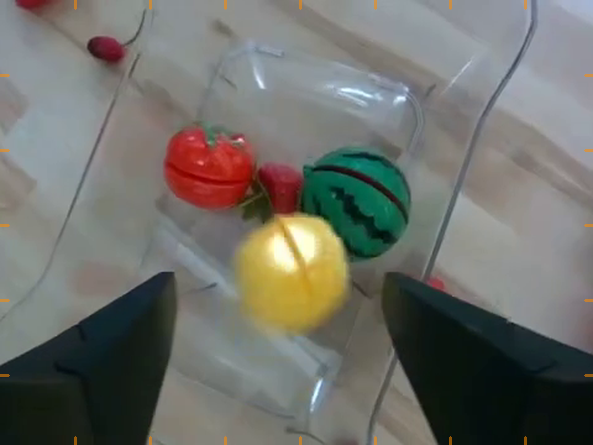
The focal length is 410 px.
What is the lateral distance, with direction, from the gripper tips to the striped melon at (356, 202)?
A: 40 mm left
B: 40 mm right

B

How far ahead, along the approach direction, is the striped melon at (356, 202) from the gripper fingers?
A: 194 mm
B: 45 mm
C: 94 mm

C

